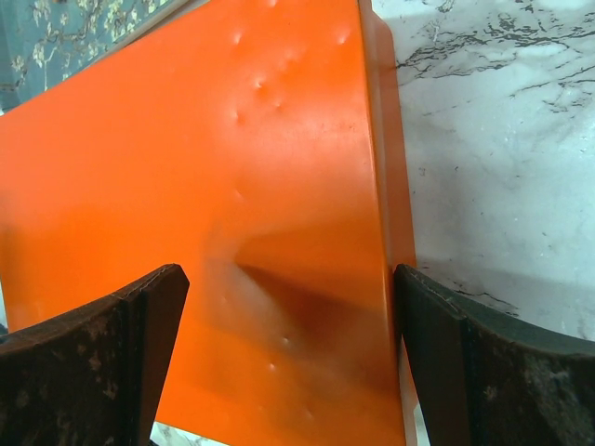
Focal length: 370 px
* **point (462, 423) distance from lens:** 9 centimeters
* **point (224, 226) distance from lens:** 16 centimeters
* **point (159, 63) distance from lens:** 17 centimeters
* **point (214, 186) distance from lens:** 16 centimeters
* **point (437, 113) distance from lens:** 17 centimeters
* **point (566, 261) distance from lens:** 15 centimeters
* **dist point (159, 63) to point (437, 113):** 13 centimeters
